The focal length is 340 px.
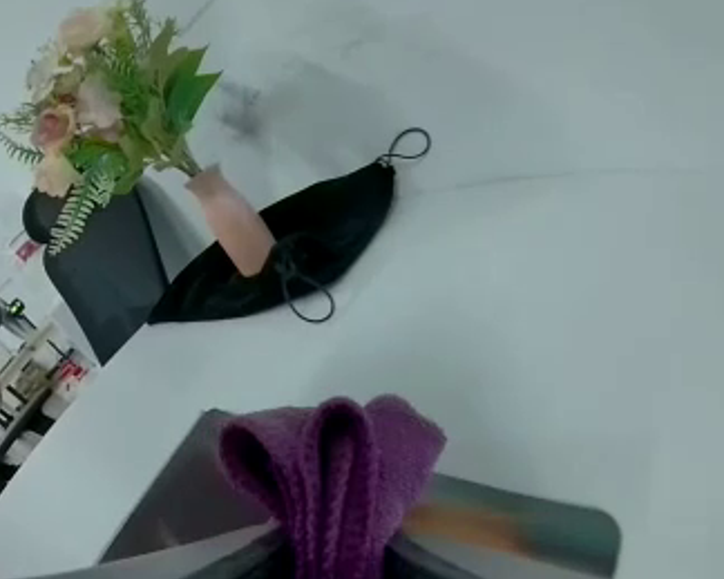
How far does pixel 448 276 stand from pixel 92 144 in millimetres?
302

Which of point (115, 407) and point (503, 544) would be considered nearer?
point (503, 544)

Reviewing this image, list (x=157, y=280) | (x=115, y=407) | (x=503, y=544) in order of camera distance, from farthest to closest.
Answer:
(x=157, y=280) → (x=115, y=407) → (x=503, y=544)

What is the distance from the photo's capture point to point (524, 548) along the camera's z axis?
0.085 metres

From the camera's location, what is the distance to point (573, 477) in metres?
0.100

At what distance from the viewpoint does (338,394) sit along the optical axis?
0.600 ft

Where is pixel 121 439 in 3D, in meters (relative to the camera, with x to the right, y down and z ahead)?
(-0.213, 0.124, 0.237)

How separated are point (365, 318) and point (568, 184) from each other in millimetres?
221

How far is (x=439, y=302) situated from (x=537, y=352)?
0.075 m

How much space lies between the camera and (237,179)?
1.657ft

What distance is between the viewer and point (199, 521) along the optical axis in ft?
0.451

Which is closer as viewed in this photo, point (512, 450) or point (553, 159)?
point (512, 450)

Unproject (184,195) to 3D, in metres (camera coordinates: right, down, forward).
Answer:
(-0.339, -0.191, 0.611)

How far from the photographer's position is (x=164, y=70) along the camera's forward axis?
264 millimetres

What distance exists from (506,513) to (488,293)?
0.133 m

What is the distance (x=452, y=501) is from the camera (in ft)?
0.355

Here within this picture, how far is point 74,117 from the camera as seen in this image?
0.204 metres

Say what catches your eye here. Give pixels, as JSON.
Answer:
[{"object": "folded purple cloth", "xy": [327, 521]}]
